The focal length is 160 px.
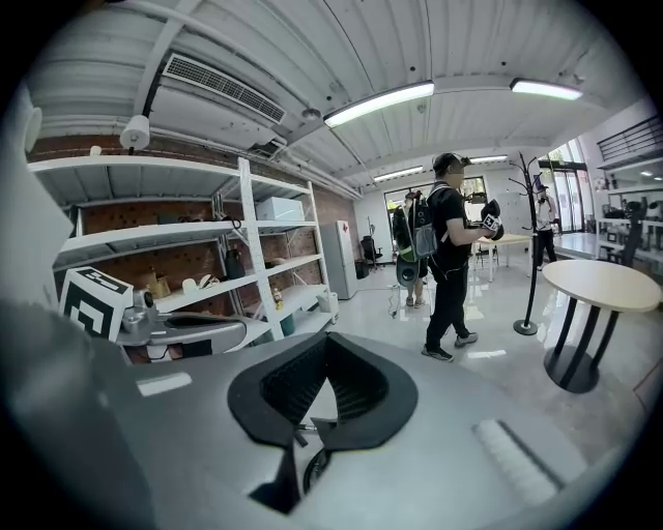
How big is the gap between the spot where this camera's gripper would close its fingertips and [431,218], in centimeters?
107.7

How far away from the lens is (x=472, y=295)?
1923 mm

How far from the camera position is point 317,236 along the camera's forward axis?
6.495 ft

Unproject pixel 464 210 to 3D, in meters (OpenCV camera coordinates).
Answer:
(0.769, -0.302, 0.720)

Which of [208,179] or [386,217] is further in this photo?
[386,217]

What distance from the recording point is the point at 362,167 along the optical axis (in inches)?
132.03

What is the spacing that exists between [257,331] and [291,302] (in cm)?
54.0

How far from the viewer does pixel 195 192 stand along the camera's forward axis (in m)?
1.084

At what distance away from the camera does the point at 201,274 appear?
4.162ft

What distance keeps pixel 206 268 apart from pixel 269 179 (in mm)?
1064

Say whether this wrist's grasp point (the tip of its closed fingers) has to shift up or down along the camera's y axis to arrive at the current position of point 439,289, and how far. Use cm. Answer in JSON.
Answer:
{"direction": "down", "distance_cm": 14.2}

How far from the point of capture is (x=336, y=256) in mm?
2841

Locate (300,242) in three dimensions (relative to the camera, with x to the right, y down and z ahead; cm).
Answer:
(-53.1, -35.6, 271.1)

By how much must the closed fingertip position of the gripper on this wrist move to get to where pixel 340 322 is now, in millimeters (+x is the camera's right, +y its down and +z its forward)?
(138, 802, 2058)

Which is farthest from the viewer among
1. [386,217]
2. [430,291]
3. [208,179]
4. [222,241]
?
[386,217]

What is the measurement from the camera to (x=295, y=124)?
1.733 m

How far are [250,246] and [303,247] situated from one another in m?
1.652

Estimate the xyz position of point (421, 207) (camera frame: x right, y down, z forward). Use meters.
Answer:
(0.585, -0.361, 0.908)

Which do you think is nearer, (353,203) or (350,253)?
(350,253)

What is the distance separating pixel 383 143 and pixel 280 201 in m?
2.506

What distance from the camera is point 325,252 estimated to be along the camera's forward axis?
2912mm

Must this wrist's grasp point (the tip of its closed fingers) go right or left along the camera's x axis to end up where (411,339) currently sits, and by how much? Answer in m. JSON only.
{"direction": "right", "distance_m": 0.869}

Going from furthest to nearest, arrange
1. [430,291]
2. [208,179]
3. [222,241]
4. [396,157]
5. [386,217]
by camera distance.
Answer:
[386,217] → [396,157] → [430,291] → [222,241] → [208,179]

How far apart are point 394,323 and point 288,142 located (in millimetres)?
2901

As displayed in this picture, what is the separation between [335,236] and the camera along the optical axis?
2.771 metres

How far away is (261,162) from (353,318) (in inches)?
104.87
